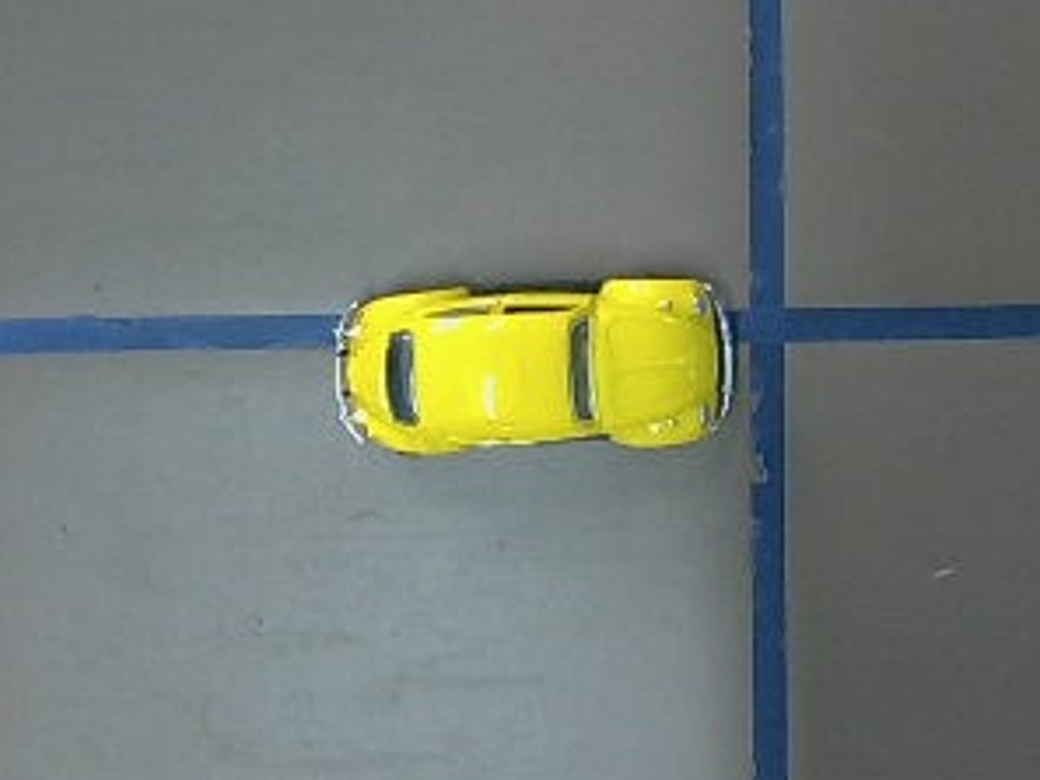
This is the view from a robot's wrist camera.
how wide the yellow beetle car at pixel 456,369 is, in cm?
~4.2 cm.
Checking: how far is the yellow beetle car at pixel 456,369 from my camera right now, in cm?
~44.5 cm.
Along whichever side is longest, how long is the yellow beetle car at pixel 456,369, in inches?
~4.4 in.
